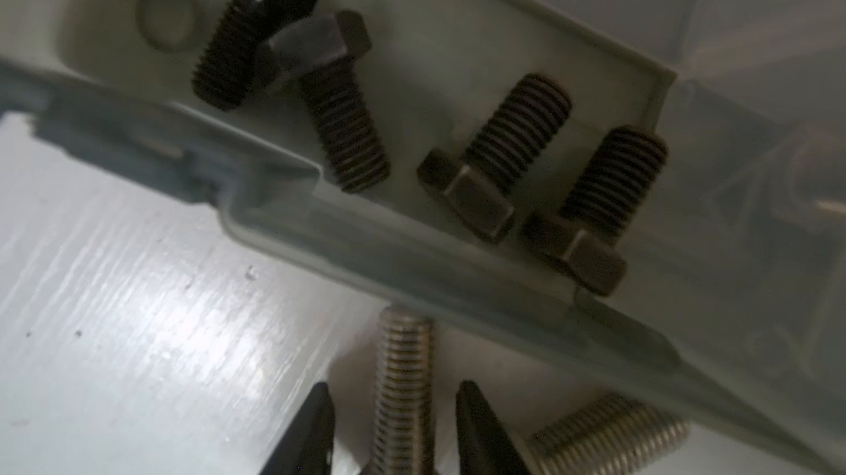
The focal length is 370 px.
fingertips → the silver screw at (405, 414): 0.008 meters
